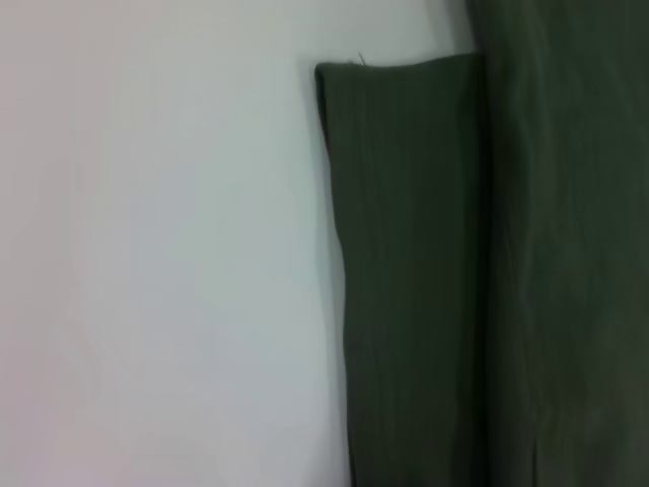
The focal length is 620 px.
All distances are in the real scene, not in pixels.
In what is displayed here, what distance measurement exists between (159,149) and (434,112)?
10.9 centimetres

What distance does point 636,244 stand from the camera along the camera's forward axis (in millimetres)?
274

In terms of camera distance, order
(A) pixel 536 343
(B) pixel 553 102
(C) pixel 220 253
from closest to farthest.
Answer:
(C) pixel 220 253 < (A) pixel 536 343 < (B) pixel 553 102

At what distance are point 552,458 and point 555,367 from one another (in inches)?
1.24

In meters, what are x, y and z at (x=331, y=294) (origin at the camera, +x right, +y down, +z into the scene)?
(0.004, 0.016, 0.204)

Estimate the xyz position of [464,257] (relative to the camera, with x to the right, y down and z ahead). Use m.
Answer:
(0.055, 0.004, 0.230)

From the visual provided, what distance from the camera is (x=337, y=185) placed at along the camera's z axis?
0.214m

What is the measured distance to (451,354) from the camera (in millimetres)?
217

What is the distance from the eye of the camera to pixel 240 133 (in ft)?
0.665

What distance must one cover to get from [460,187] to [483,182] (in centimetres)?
1.1

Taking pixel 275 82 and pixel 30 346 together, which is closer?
pixel 30 346

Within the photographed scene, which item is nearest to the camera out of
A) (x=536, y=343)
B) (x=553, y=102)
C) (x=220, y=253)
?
(x=220, y=253)

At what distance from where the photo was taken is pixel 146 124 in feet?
0.620

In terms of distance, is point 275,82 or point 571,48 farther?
point 571,48

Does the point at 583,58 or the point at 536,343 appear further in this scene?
the point at 583,58

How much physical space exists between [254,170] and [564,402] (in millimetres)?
139

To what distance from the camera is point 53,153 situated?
0.573ft

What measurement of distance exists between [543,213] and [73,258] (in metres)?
0.171

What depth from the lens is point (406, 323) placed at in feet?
0.695

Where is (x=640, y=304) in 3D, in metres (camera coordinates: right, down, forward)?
(0.136, 0.024, 0.264)

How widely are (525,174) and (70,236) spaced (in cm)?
16.2

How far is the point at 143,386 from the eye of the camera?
171mm

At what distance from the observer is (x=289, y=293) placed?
0.197m
